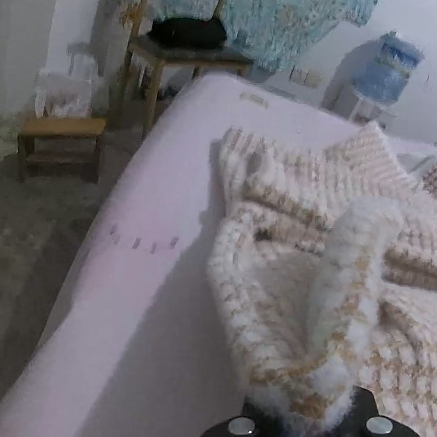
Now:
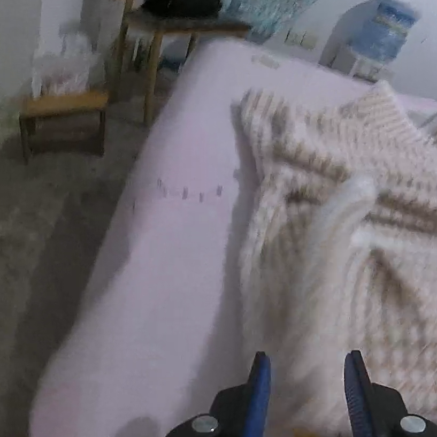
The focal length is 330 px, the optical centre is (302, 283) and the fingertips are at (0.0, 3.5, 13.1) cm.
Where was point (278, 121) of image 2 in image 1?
[255, 161]
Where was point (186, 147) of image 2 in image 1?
[155, 186]
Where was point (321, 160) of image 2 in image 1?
[292, 202]
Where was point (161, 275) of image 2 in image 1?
[103, 327]
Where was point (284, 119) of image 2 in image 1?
[261, 159]
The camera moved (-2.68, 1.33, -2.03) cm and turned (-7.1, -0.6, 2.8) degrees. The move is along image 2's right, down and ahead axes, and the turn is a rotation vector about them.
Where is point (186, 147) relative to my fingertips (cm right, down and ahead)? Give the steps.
Same point in image 1: (155, 186)
Lens distortion: too large to triangulate
Depth by eye ≈ 27.8 cm
Right of the camera ≈ -10.9 cm
Down from the camera ≈ -12.8 cm
From the fingertips = (right, down, depth) - fingertips = (-10.9, -12.8, 27.8) - (0.0, 3.5, 13.1) = (-10.9, -16.3, 14.7) cm
Is that point where the fingertips would close? no
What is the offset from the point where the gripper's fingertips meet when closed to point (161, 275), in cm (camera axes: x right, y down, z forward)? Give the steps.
Same point in image 1: (103, 327)
Lens distortion: too large to triangulate
Depth by eye ≈ 20.0 cm
Right of the camera ≈ -9.2 cm
Down from the camera ≈ -0.5 cm
From the fingertips = (right, down, depth) - fingertips = (-9.2, -0.5, 20.0) - (0.0, 3.5, 13.1) = (-9.2, -4.0, 6.9) cm
Is that point where the fingertips would close? no
